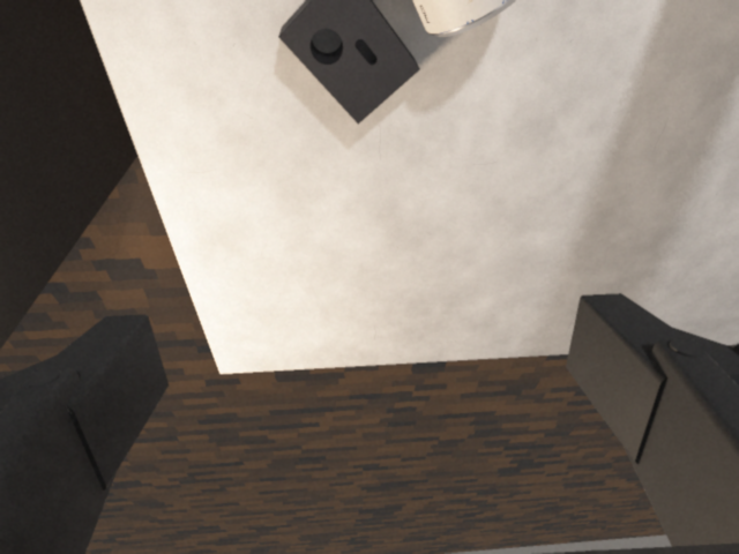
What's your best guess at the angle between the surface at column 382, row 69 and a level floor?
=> Approx. 0°.
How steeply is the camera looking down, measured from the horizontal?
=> Approx. 48°.
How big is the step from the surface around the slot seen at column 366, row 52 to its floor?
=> Approx. 0.01 m.
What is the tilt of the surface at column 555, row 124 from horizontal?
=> Approx. 0°.
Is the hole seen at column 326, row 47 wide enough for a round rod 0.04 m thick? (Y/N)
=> N.
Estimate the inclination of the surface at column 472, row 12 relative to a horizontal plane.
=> Approx. 18°.
